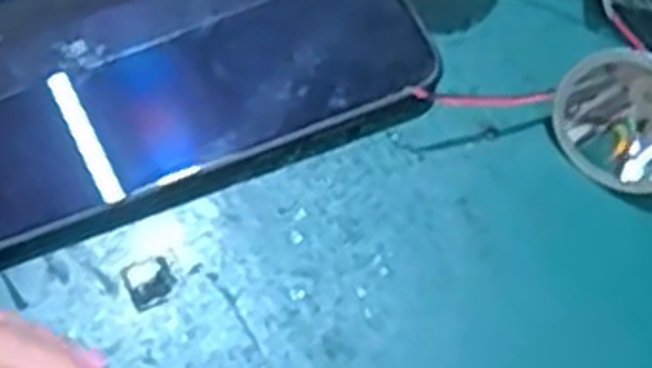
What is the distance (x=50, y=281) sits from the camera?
1.124 feet

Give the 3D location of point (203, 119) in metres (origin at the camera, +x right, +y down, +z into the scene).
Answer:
(-0.038, -0.020, 0.357)

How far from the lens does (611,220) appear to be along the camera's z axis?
372 millimetres

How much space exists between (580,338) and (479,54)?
96 millimetres

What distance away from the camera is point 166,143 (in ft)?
1.153

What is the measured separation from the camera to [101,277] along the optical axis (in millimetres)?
345

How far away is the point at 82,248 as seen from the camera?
0.348 m

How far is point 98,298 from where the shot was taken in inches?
13.49

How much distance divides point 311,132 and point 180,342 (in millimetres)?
76

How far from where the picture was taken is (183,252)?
1.152ft

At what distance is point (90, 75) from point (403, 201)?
10.4 cm

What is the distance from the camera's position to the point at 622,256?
1.210ft

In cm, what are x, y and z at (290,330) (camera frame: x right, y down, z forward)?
(-1.1, 4.3, 34.8)

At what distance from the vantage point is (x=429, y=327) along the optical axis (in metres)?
0.353

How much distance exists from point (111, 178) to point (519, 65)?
0.141 m

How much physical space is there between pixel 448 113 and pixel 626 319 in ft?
0.266

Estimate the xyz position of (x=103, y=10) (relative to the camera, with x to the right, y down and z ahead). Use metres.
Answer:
(-0.070, -0.055, 0.365)

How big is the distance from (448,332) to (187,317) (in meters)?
0.077
